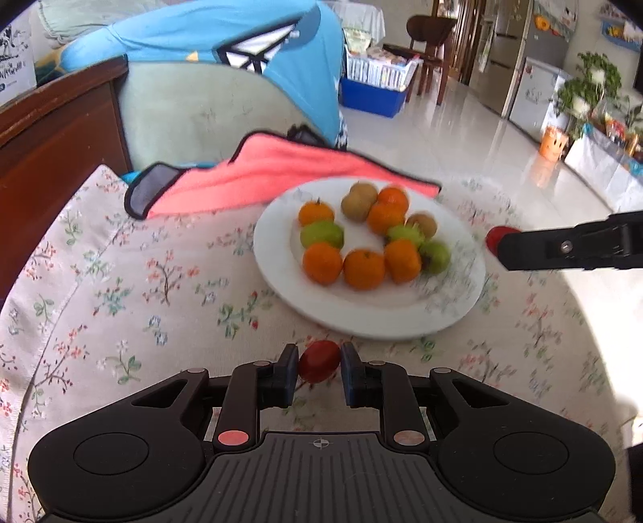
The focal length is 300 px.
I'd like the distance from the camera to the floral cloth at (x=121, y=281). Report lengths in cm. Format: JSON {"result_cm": 21.9}
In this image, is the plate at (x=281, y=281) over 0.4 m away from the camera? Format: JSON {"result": false}
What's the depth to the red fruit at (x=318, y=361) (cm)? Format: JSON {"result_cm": 13.6}
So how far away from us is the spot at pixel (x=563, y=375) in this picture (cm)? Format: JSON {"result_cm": 18.6}
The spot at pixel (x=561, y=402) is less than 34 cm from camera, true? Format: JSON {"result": true}
